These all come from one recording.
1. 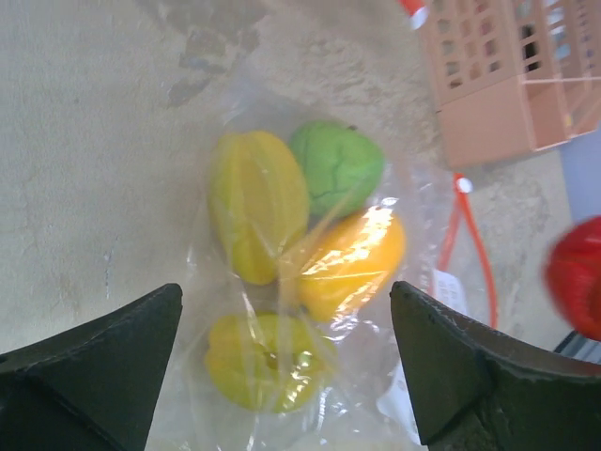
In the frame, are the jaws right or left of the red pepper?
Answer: left
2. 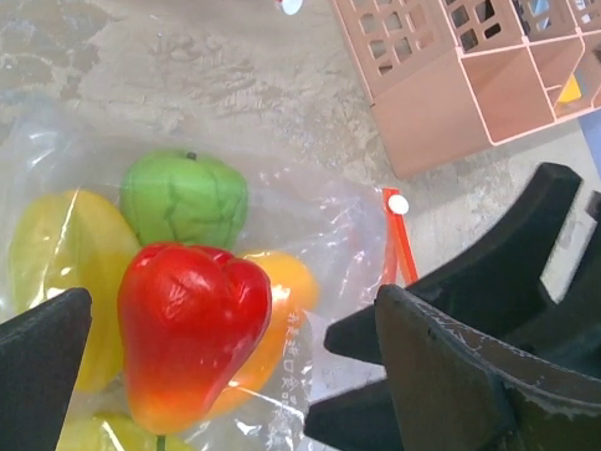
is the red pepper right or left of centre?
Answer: left
